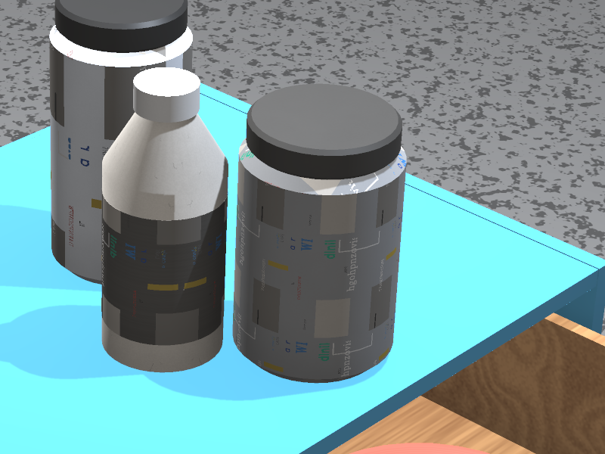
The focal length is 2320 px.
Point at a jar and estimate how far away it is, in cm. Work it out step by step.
Pixel: (318, 232)
Opposite edges: (314, 382), (325, 84)
Span in the image = sqrt((325 - 314)^2 + (382 - 84)^2) = 298 px
Real span: about 13.8 cm
Distance from the camera = focal length * real span / span in the image = 2320 * 13.8 / 298 = 107.4 cm
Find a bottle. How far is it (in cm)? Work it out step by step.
Pixel: (163, 230)
Opposite edges: (162, 372), (166, 67)
Span in the image = sqrt((166 - 162)^2 + (372 - 67)^2) = 305 px
Real span: about 14.3 cm
Distance from the camera = focal length * real span / span in the image = 2320 * 14.3 / 305 = 108.8 cm
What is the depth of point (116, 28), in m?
1.076
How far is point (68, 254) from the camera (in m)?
1.143
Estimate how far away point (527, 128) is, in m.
2.658
